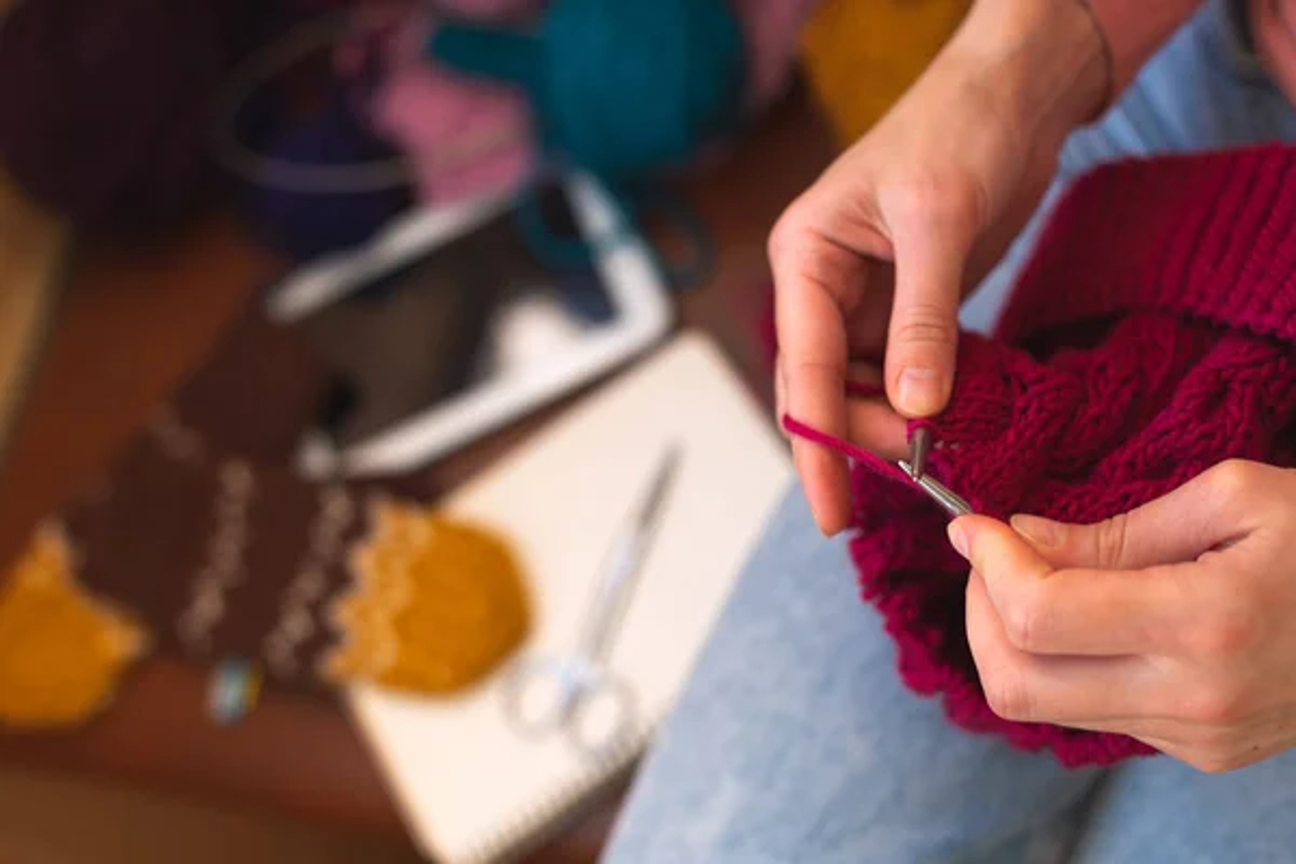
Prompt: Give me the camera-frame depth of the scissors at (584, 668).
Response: ~88 cm.

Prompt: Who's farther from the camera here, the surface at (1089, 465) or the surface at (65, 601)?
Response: The surface at (65, 601).

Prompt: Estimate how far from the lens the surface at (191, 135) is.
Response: ~100 cm.

